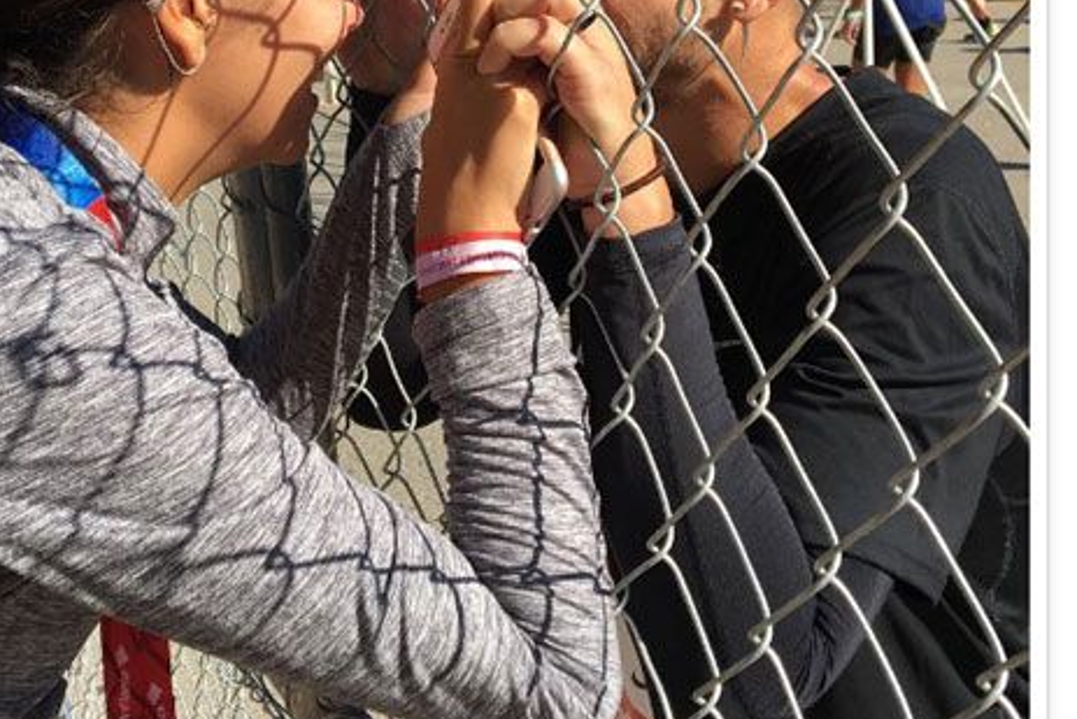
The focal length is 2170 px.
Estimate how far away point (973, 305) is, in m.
1.283
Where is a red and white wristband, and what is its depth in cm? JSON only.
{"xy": [468, 257], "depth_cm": 118.4}
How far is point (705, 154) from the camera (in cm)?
143.1
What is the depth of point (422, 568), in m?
1.118
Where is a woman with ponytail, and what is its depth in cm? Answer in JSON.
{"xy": [47, 350], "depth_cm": 109.9}
